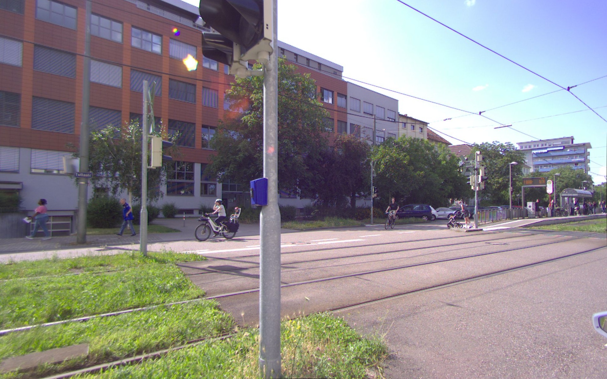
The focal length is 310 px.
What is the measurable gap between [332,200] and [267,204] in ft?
93.7

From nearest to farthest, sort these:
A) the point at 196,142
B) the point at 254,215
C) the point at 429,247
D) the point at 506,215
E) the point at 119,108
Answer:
the point at 254,215 < the point at 429,247 < the point at 506,215 < the point at 119,108 < the point at 196,142

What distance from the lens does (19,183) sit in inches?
968

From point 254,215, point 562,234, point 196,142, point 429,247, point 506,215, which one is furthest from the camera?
point 196,142

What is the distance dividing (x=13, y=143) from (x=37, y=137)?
5.23 ft

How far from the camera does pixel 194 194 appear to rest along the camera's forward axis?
114ft

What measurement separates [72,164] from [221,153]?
1168 cm

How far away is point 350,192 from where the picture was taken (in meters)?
30.4

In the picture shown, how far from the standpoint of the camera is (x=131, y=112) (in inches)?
1218

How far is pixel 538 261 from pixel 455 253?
181 centimetres

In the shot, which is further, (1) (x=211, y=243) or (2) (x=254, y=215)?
(1) (x=211, y=243)

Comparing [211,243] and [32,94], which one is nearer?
[211,243]

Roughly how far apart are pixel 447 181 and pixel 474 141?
21649 millimetres

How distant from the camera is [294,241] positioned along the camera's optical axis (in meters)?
11.3

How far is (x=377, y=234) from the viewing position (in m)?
14.0

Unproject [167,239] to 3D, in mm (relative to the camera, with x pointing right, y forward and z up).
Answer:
(-5678, 12777, -1893)

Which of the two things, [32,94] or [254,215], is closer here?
[254,215]

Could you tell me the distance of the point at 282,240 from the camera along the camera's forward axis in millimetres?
11797

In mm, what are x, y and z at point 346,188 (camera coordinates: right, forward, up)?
(3864, 29760, 353)

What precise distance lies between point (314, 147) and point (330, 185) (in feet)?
13.1

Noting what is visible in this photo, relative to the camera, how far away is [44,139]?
1040 inches

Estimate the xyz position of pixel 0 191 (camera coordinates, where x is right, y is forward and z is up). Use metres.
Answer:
(-21.21, 21.64, 0.03)

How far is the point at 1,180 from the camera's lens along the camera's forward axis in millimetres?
24997
